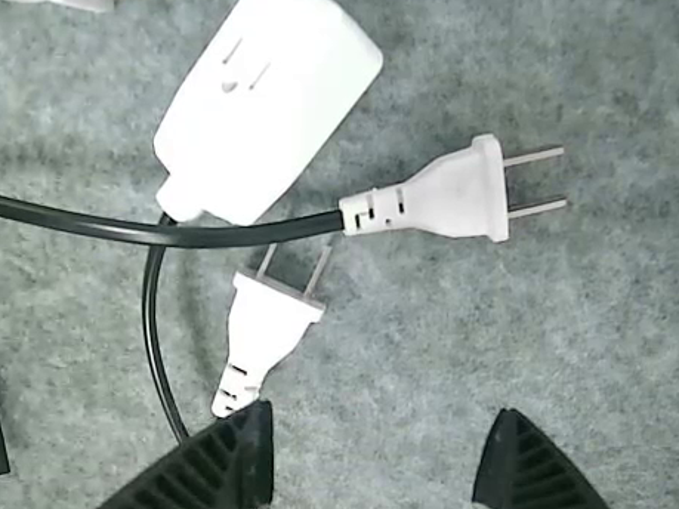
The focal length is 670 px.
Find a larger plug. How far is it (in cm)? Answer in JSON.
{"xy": [441, 200], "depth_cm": 15.7}
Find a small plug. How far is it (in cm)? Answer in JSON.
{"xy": [267, 323], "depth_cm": 16.8}
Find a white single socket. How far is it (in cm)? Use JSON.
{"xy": [268, 89], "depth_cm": 13.7}
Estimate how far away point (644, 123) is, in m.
0.161
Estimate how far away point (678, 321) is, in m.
0.173
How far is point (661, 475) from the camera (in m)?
0.185
